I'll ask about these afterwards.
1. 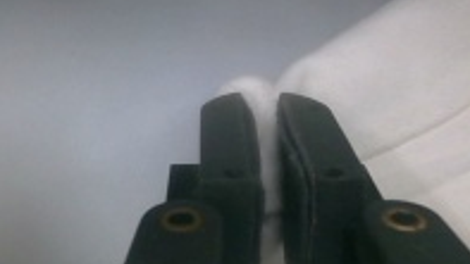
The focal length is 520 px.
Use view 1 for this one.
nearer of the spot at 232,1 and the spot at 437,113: The spot at 437,113
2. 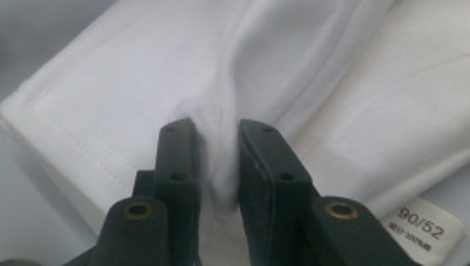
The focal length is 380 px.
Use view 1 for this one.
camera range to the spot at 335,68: 0.135 meters
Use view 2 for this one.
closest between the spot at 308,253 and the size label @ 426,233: The spot at 308,253
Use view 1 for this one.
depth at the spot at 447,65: 0.133 meters
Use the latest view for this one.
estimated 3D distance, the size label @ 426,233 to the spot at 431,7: 0.087 meters
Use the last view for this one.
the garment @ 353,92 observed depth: 0.134 meters
